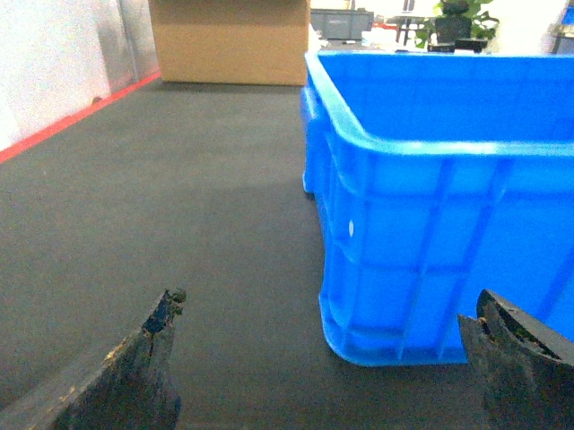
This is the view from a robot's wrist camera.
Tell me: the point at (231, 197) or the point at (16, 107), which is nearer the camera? the point at (231, 197)
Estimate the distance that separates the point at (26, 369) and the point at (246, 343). 0.157 metres
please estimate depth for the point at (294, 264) 0.355 metres
